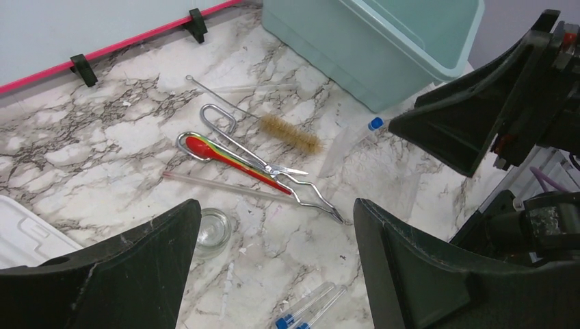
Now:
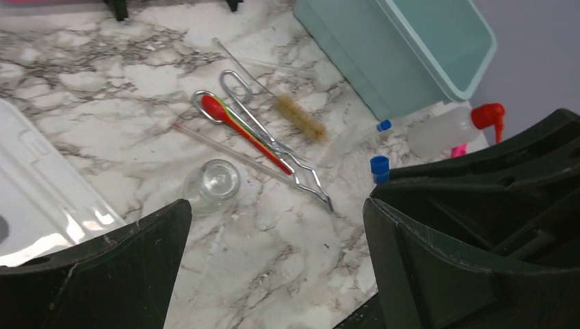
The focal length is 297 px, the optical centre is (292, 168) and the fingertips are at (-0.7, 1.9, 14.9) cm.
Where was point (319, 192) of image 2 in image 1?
[322, 206]
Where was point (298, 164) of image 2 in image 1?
[296, 182]
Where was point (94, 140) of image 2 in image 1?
[90, 209]
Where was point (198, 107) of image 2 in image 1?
[184, 150]
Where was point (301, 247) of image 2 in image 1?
[317, 265]
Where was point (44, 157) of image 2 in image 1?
[45, 239]
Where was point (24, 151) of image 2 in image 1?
[27, 239]
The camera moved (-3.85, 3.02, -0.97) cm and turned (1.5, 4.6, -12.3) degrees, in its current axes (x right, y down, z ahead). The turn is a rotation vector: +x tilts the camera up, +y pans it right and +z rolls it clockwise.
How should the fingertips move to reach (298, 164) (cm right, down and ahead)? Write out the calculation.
Match in image 1: (296, 182)
Lens distortion: small
Corrected for the turn = (296, 182) rotated by (-1.5, -4.6, 12.3) degrees = (268, 188)
Shift in x = 268 - 298 = -30 px
Pixels from centre = 268 - 292 = -24 px
Depth = (focal length * move right - pixels from centre * move ahead) / shift = (297 * (-3.85) - (-24) * (-0.97)) / (-30) = (-1143.45 - 23.28) / (-30) = -1166.73 / (-30) = 38.9 cm
Right of the camera = (x - centre x) * depth / focal length = (298 - 292) * 38.9 / 297 = 0.8 cm
Down from the camera = (y - centre y) * depth / focal length = (164 - 168) * 38.9 / 297 = -0.5 cm
From the fingertips = (right, down, depth) - fingertips = (0.8, -0.5, 38.9) - (-0.7, 1.9, 14.9) = (1.5, -2.4, 24.0) cm
Is that point where the fingertips would close? no
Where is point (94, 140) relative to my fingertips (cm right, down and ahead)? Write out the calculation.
Match in image 1: (90, 209)
Lens distortion: small
Corrected for the turn = (90, 209) rotated by (-1.5, -4.6, 12.3) degrees = (47, 170)
Shift in x = 47 - 94 = -47 px
Pixels from centre = 47 - 292 = -245 px
Depth = (focal length * move right - pixels from centre * move ahead) / shift = (297 * (-3.85) - (-245) * (-0.97)) / (-47) = (-1143.45 - 237.65) / (-47) = -1381.1 / (-47) = 29.4 cm
Right of the camera ≈ -19.9 cm
Down from the camera ≈ -2.8 cm
From the fingertips = (right, down, depth) - fingertips = (-19.9, -2.8, 29.4) - (-0.7, 1.9, 14.9) = (-19.2, -4.7, 14.5) cm
Is that point where the fingertips would close? no
